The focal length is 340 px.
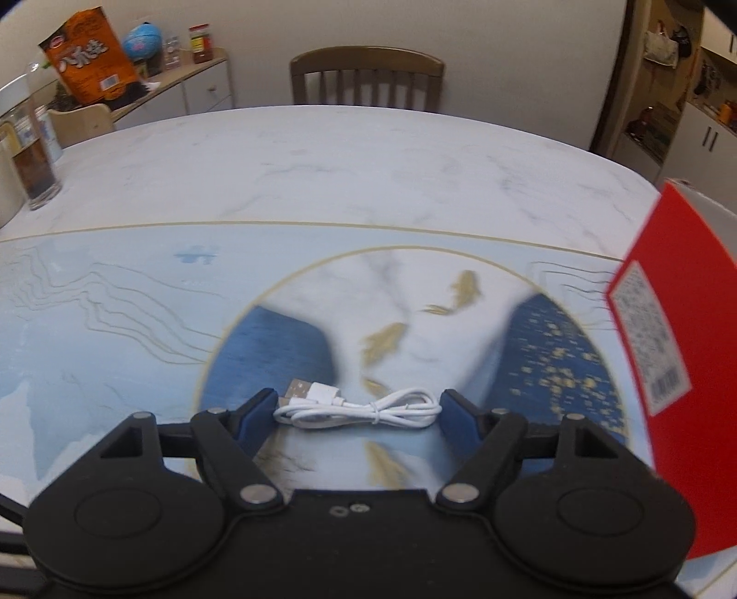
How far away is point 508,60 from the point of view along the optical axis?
78.2 cm

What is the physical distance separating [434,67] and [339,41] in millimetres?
305

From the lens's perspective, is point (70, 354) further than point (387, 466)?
Yes

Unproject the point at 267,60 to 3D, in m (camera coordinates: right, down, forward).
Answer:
(-0.301, -0.822, 0.853)

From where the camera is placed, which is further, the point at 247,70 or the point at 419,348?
the point at 247,70

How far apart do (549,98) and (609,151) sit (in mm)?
2062

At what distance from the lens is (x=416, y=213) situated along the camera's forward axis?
0.886ft

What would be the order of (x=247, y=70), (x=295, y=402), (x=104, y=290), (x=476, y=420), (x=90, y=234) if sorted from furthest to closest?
(x=247, y=70)
(x=90, y=234)
(x=104, y=290)
(x=295, y=402)
(x=476, y=420)

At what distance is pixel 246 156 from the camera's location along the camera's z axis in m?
0.336

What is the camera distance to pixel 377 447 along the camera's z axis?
0.153 metres

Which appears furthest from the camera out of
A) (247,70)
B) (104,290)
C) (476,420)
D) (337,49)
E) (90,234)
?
(247,70)

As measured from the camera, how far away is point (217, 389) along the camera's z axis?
0.169 meters

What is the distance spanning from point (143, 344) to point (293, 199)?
0.170m

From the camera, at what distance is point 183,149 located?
363 millimetres

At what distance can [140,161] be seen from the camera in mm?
353

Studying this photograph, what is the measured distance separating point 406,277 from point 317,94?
93.8 cm

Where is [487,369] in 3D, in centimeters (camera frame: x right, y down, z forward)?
(7.0, 3.0, 18.1)

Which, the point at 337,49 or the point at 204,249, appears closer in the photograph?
the point at 204,249

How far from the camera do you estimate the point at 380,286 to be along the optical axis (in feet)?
0.714

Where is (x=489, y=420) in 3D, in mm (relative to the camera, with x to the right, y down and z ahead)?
(41, 34, 101)

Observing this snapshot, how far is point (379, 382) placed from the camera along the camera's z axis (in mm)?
176

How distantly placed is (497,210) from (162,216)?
0.306m

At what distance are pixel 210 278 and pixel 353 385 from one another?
0.413 ft
